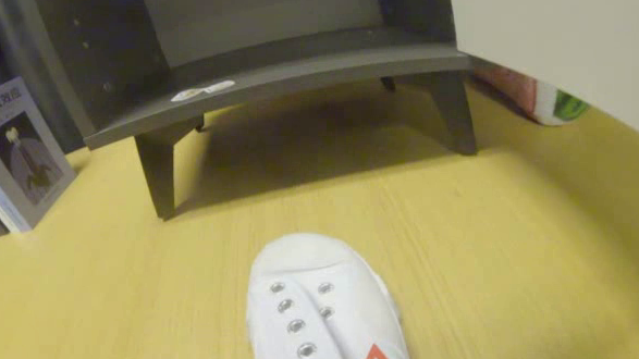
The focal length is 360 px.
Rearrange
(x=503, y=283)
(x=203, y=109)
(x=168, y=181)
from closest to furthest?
(x=503, y=283) → (x=203, y=109) → (x=168, y=181)

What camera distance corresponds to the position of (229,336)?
22.2cm

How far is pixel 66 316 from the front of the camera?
25.5cm

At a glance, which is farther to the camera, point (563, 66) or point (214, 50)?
point (214, 50)

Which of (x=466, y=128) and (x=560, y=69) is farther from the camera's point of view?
(x=466, y=128)

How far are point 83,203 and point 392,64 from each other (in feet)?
1.498

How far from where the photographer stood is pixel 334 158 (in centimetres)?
40.8

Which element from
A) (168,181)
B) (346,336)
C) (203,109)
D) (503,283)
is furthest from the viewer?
(168,181)

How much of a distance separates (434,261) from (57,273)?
0.394m

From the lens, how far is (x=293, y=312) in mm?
169

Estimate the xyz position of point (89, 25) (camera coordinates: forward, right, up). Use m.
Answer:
(0.273, -0.219, 0.195)

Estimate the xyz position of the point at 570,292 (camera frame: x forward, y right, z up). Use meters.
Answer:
(0.202, 0.188, -0.081)

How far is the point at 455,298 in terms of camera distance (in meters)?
0.219

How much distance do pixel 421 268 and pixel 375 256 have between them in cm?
3.9

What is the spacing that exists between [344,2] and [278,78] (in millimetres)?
338

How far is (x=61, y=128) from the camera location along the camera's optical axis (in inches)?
28.01

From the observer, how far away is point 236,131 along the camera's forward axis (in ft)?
1.721

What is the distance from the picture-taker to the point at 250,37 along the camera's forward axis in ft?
1.742

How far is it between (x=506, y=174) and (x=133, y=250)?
39.4 cm

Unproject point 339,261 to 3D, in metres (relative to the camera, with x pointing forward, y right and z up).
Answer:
(0.205, 0.012, -0.055)

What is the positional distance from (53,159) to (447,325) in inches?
25.22

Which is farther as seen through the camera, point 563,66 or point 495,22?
point 495,22

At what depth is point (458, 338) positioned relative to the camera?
0.191 meters
